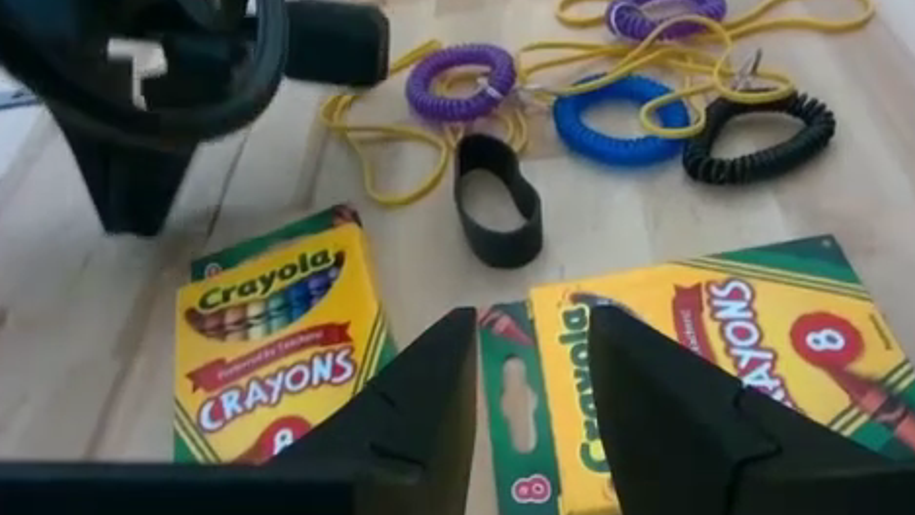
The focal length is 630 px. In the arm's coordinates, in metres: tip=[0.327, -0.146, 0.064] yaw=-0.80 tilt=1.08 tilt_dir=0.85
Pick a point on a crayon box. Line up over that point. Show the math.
Crayon box: pixel (283, 332)
Spot straight below the gripper: (563, 479)
Gap right in the picture ≈ -0.089 m
Gap up in the picture ≈ 0.055 m
Picture right, in the arm's axes = (cos(yaw), sin(yaw)) = (cos(-0.80), sin(-0.80)) = (0.697, -0.717)
Picture up, in the arm's axes = (-sin(yaw), cos(yaw)) = (0.717, 0.697)
Move = gap right × picture right + gap up × picture up = -0.089 × (0.697, -0.717) + 0.055 × (0.717, 0.697) = (-0.023, 0.102) m
New position = tip + move = (0.327, -0.146) + (-0.023, 0.102) = (0.304, -0.044) m
Distance to move = √((-0.023)² + 0.102²) = 0.105 m
Lined up to begin with (within 0.02 m)? 0.105 ≥ 0.02, so no
